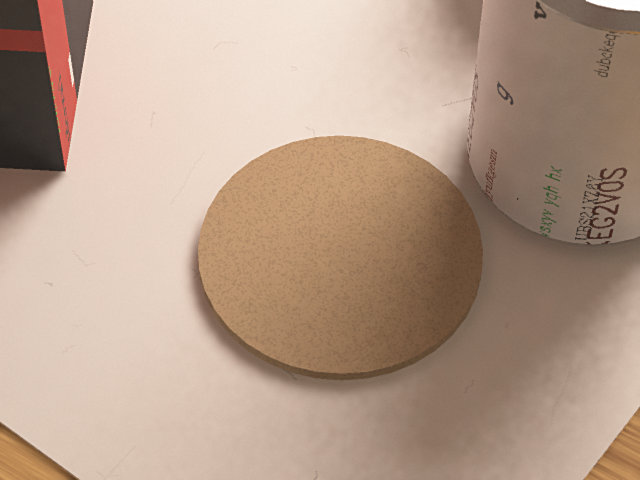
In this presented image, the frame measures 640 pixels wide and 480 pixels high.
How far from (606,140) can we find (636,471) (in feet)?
0.314

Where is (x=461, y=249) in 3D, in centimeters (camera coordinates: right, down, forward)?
(4.3, 0.3, 61.1)

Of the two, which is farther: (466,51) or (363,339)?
(466,51)

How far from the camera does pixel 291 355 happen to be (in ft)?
1.936

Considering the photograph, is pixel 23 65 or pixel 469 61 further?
pixel 469 61

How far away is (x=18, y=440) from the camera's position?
1.901 feet

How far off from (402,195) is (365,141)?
0.078ft

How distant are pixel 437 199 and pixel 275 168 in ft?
0.170

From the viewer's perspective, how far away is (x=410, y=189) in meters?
0.624

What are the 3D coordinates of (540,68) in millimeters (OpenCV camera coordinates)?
(61, -47, 554)

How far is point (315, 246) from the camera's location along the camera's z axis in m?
0.611

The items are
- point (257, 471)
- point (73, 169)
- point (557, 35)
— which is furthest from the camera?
point (73, 169)

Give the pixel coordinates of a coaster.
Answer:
[340, 257]

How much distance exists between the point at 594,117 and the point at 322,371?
109 millimetres

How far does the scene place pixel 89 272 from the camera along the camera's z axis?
0.610 meters

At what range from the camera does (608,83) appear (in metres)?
0.547

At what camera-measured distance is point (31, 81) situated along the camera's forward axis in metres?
0.593

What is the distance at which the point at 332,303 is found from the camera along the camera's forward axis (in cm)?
60.0
